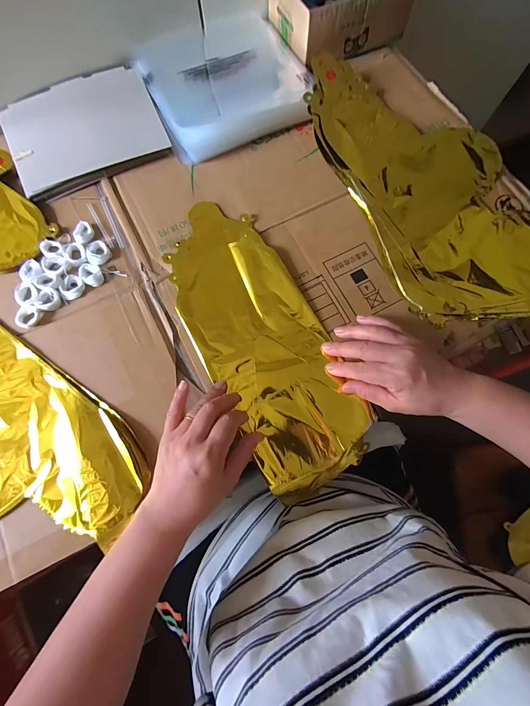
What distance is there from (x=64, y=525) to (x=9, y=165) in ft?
1.571

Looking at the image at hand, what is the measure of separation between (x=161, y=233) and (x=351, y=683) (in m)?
0.464

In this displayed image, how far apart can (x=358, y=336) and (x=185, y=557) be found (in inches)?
15.86

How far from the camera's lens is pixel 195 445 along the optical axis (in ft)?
0.907

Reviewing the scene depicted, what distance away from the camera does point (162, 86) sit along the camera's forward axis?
444 millimetres

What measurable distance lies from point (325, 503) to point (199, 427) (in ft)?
0.712

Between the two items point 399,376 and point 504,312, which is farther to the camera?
point 504,312

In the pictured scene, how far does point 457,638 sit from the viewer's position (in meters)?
0.185

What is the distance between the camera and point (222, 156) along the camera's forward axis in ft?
1.429

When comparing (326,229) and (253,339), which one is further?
(326,229)

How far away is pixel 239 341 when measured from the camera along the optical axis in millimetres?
360

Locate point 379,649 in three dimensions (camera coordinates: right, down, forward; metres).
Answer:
(0.074, 0.193, 0.195)

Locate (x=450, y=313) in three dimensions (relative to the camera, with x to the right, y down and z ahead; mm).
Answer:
(231, -49, 371)

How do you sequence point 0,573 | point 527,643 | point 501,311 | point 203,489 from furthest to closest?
point 501,311 > point 0,573 > point 203,489 > point 527,643

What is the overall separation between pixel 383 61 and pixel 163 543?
2.426ft

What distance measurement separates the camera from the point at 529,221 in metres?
0.408

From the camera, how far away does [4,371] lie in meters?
0.344

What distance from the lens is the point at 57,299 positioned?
37.1 centimetres

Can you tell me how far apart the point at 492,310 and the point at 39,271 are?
56.8 cm

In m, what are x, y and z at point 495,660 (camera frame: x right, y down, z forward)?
(0.130, 0.174, 0.169)

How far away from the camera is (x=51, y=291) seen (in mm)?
371

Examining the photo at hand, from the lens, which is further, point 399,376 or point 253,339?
point 253,339

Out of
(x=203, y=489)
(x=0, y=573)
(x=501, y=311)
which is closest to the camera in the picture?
(x=203, y=489)
